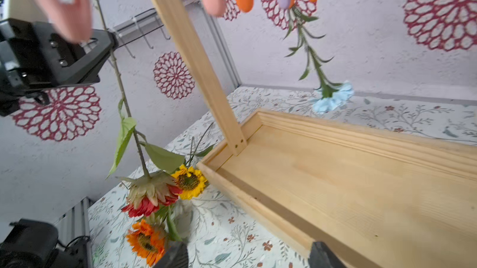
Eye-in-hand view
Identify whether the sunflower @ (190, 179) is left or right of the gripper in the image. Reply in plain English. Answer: Aligning the TCP with the sunflower @ (190, 179) requires a shift to the left.
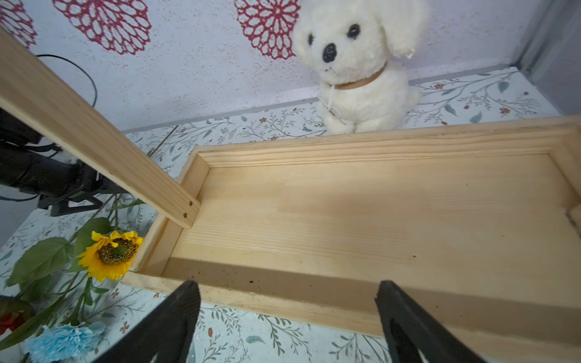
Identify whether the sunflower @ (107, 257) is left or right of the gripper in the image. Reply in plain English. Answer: Aligning the TCP with the sunflower @ (107, 257) requires a shift to the left.
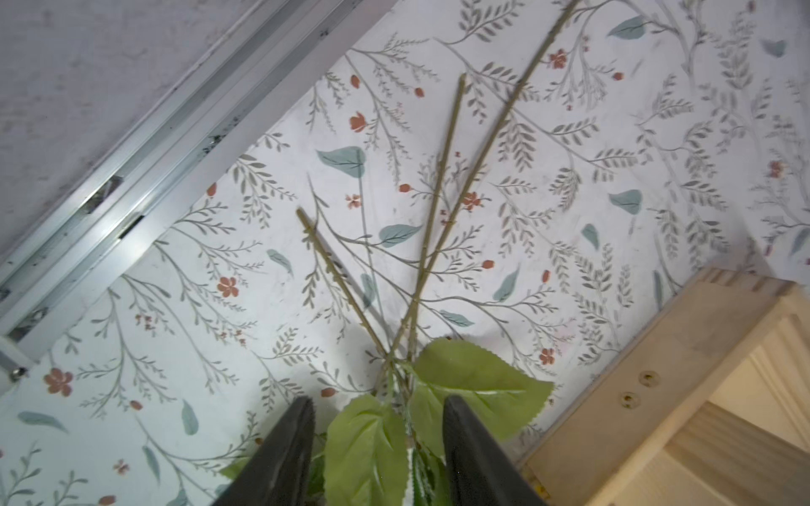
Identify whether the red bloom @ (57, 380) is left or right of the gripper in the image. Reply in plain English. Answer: Aligning the TCP with the red bloom @ (57, 380) requires a shift to the left.
